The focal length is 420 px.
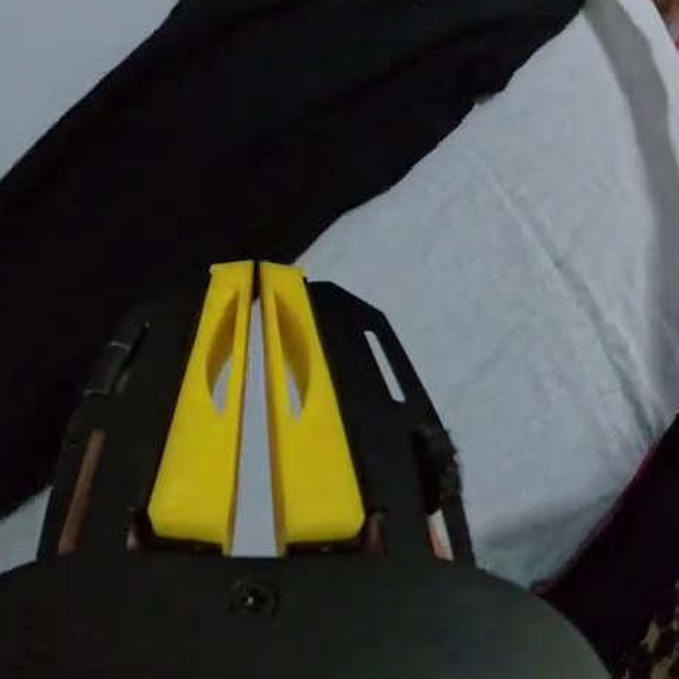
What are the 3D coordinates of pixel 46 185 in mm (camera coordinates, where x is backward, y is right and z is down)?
(-237, -210, -108)

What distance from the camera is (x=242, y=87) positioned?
0.848 ft

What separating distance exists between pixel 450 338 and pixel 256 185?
6.93 inches

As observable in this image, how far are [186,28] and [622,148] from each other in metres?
0.426

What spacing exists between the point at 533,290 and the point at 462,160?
0.116m

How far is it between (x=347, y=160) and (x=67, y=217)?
0.689 ft

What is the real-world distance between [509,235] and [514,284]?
3.8 centimetres

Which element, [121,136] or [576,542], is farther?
[576,542]

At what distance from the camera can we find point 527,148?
321 millimetres

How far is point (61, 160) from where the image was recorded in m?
0.236

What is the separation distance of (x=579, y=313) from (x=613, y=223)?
0.326ft

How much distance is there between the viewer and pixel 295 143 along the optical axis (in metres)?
0.272

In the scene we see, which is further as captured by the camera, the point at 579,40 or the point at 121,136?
the point at 579,40

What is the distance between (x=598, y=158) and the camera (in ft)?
1.125

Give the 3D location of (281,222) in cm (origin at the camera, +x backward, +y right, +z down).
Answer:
(-27.7, -3.9, -8.0)

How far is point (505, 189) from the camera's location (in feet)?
1.028

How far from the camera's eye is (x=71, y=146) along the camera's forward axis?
0.778ft

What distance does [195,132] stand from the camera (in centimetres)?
25.3

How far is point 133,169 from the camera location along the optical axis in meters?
0.249

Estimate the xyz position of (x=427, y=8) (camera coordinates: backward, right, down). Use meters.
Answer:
(-0.287, 0.090, -0.277)
